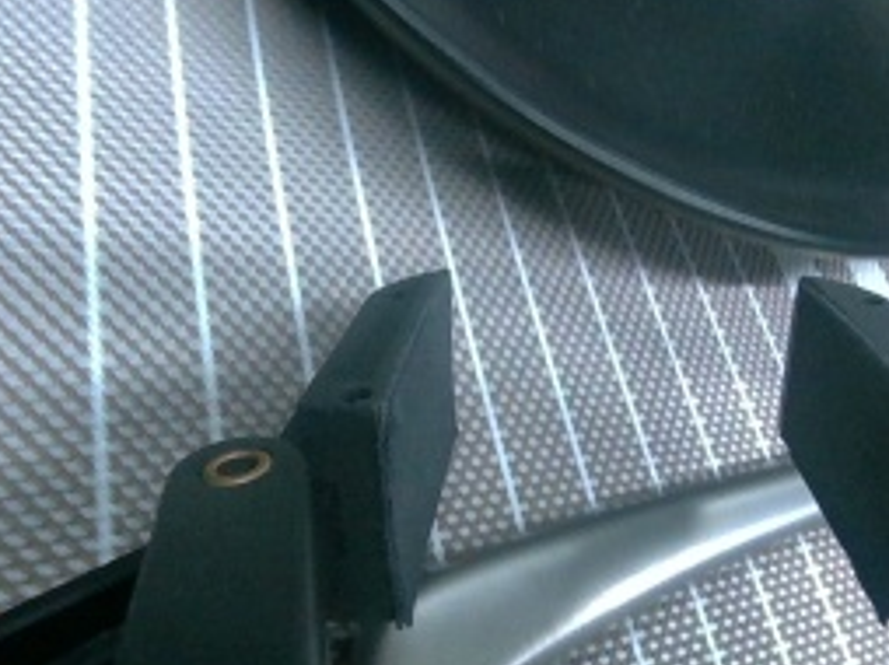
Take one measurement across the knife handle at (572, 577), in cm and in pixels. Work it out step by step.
True size: about 1.6 cm
Opposite edges: (544, 528), (601, 629)
Size in pixels = sqrt((601 - 544)^2 + (629 - 528)^2) = 116 px
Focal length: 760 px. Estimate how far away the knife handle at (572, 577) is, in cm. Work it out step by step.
Distance = focal length * true size / size in pixels = 760 * 1.6 / 116 = 10.5 cm
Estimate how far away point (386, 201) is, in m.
0.125
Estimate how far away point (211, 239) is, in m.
0.108
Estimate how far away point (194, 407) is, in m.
0.096
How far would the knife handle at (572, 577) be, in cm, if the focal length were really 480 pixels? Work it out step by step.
Distance = focal length * true size / size in pixels = 480 * 1.6 / 116 = 6.6 cm
